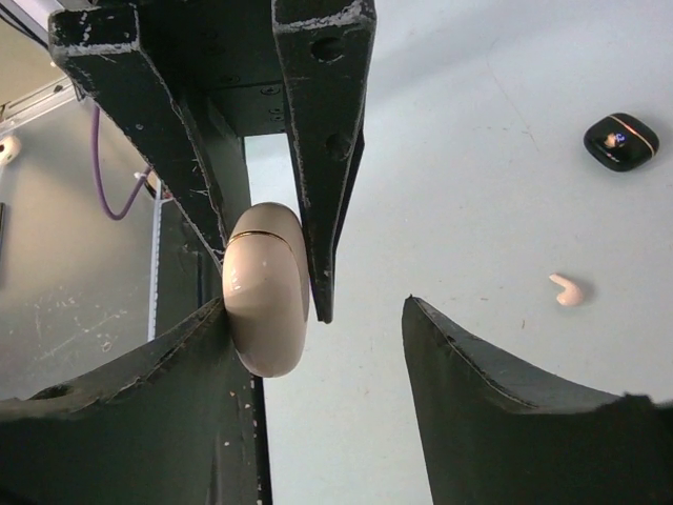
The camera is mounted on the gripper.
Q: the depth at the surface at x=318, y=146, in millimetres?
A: Its depth is about 128 mm.
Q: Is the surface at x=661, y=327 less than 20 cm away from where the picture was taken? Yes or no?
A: no
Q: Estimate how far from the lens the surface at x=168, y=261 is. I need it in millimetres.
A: 536 mm, roughly.
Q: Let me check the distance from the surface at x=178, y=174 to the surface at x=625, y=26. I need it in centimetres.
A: approx 51.2 cm
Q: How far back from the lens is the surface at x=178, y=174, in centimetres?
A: Around 13.4 cm.
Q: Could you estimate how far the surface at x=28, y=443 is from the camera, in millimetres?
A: The surface at x=28, y=443 sits about 47 mm away.
